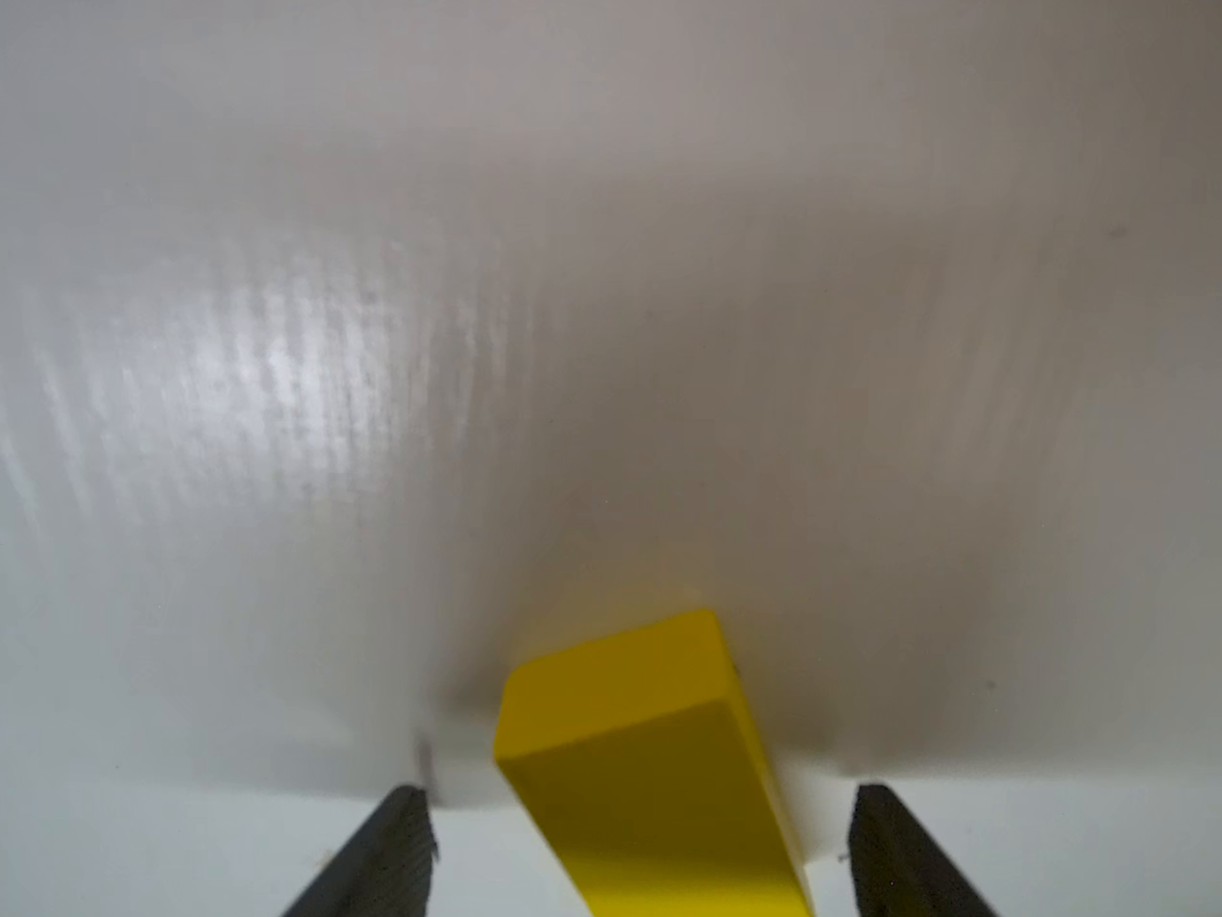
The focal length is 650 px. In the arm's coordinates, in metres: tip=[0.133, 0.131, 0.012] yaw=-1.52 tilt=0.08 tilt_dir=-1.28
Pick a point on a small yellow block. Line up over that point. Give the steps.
Small yellow block: pixel (659, 795)
Spot straight below the gripper: (627, 837)
Error right in the image ≈ 0.004 m
Error up in the image ≈ 0.016 m
Image right, in the arm's axes = (cos(yaw), sin(yaw)) = (cos(-1.52), sin(-1.52)) = (0.051, -0.999)
Image up, in the arm's axes = (-sin(yaw), cos(yaw)) = (0.999, 0.051)
Move = error right × image right + error up × image up = 0.004 × (0.051, -0.999) + 0.016 × (0.999, 0.051) = (0.016, -0.003) m
Goal = tip + move = (0.133, 0.131) + (0.016, -0.003) = (0.149, 0.128) m
Distance to move = √(0.016² + (-0.003)²) = 0.016 m
Lined up before the move (within 0.02 m)? 0.016 < 0.02, so yes
